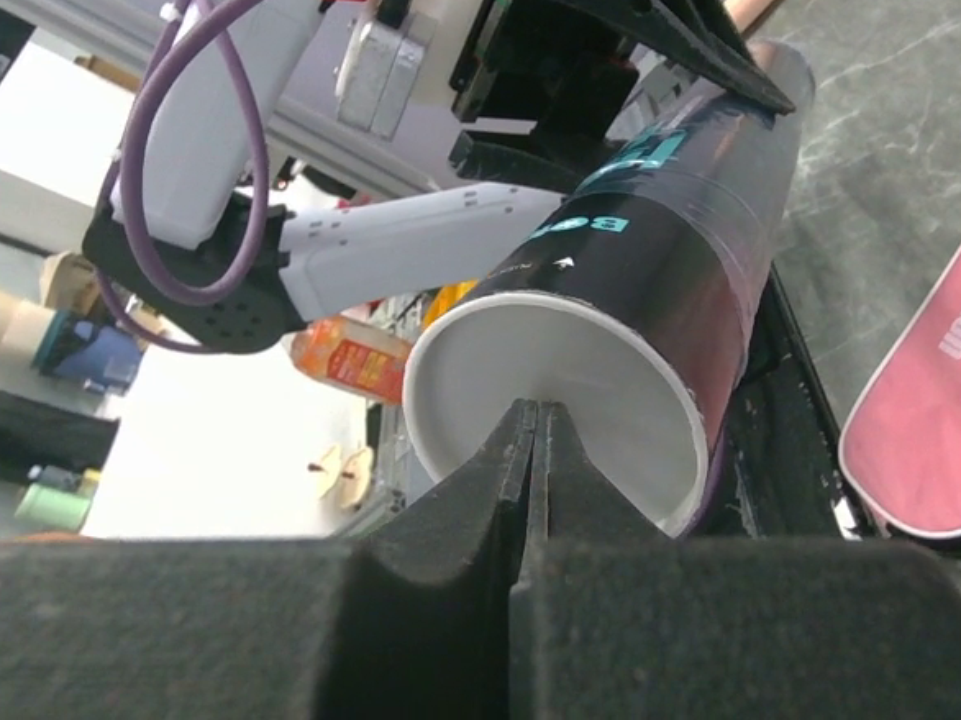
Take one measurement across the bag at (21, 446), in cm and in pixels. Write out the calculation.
Real size ≈ 25.9 cm
Edges: (13, 481), (34, 400)
Apparent size = √((34 − 13)² + (481 − 400)²) = 84 px
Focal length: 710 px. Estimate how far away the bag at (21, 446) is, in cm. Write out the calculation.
Depth = focal length × real size / apparent size = 710 × 25.9 / 84 = 218.9 cm
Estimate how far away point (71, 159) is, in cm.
283.6
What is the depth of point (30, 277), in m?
2.79
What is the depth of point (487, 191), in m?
0.47
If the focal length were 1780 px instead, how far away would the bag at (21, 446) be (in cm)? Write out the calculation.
Depth = focal length × real size / apparent size = 1780 × 25.9 / 84 = 548.8 cm
